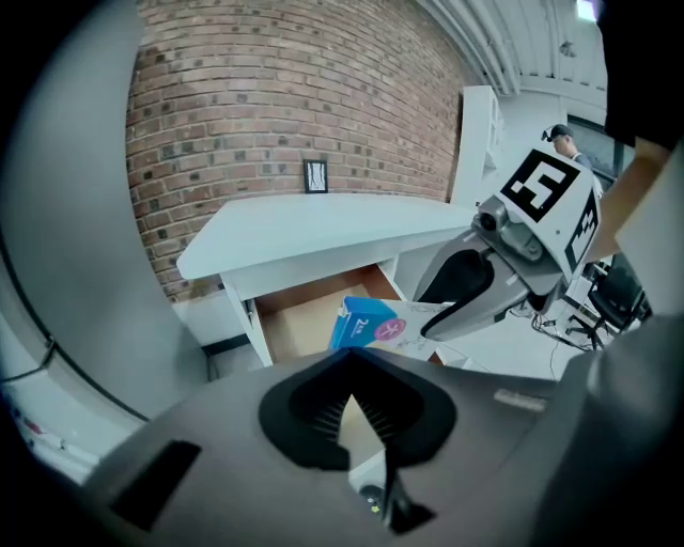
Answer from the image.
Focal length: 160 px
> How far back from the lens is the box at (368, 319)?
Looks like 12.5 cm.
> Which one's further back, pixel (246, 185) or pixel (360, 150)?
Pixel (360, 150), by depth.
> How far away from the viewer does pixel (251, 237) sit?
Maybe 16.9 cm.
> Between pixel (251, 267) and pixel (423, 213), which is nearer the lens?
Should be pixel (251, 267).
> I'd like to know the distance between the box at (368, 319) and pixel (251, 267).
Somewhere around 16.2 cm.
